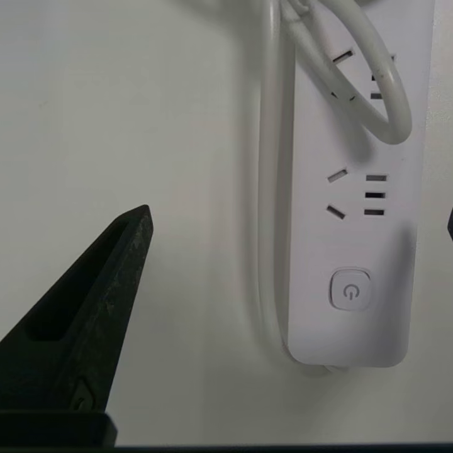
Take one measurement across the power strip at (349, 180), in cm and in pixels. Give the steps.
Actual span: about 4.8 cm
Edges: (291, 176), (419, 186)
Span in pixels = sqrt((419 - 291)^2 + (186 - 176)^2) = 128 px
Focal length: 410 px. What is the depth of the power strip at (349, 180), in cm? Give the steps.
Distance = focal length * actual span / span in pixels = 410 * 4.8 / 128 = 15.4 cm
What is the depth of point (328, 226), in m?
0.155
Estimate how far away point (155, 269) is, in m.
0.199
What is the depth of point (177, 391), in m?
0.209
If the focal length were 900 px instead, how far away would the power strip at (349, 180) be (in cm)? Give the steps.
Distance = focal length * actual span / span in pixels = 900 * 4.8 / 128 = 33.8 cm
